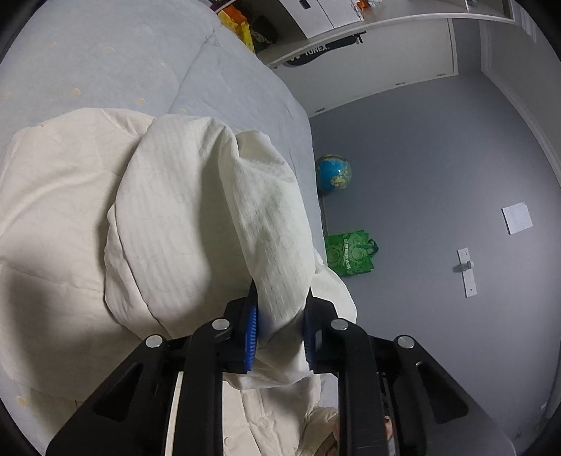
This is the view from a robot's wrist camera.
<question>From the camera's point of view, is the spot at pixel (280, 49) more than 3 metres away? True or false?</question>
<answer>False</answer>
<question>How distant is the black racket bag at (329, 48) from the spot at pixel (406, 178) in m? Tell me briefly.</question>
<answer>About 1.31 metres, straight-line.</answer>
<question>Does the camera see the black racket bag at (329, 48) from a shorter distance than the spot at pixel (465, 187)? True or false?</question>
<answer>False</answer>
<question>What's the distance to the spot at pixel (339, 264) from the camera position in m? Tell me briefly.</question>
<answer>It's about 1.45 metres away.</answer>
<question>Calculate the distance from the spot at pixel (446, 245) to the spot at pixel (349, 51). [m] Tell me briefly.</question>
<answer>About 1.81 metres.</answer>
